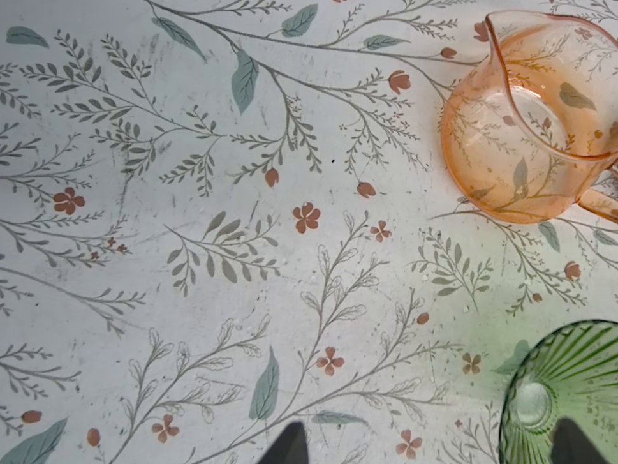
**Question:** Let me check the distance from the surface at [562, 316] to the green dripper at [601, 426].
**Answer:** ~6.2 centimeters

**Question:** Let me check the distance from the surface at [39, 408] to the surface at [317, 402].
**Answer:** ~13.6 centimeters

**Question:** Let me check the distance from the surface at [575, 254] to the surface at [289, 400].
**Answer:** ~19.5 centimeters

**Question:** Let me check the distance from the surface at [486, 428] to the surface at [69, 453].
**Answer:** ~21.7 centimeters

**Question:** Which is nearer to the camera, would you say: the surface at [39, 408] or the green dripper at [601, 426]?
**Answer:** the green dripper at [601, 426]

